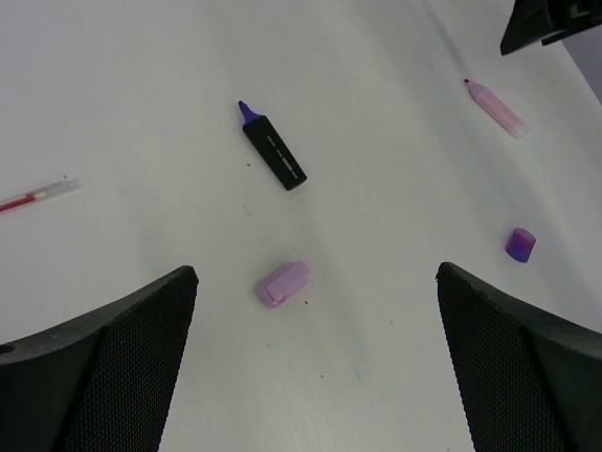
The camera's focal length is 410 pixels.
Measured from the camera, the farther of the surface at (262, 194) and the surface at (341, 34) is the surface at (341, 34).
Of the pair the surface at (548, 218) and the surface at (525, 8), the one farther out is the surface at (548, 218).
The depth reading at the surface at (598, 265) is 478mm.
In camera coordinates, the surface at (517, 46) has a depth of 392mm.
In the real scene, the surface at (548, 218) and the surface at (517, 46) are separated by 206mm, point to point.
